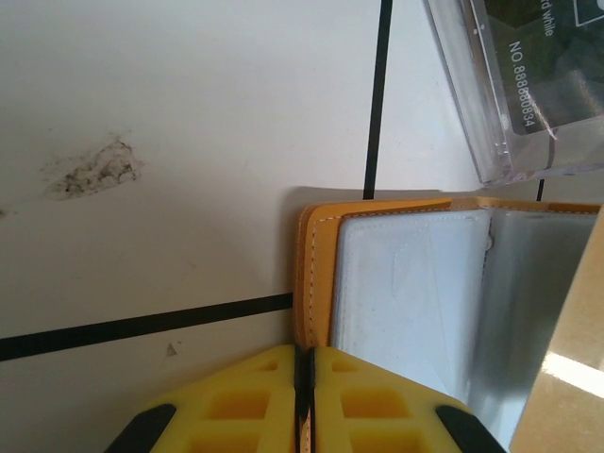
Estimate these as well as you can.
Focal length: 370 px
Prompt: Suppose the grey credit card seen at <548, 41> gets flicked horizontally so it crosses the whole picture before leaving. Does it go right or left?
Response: Left

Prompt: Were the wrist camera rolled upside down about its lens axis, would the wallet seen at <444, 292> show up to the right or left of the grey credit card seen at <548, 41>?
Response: Right

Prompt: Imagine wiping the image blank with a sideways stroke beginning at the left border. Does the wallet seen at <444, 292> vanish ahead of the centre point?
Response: No

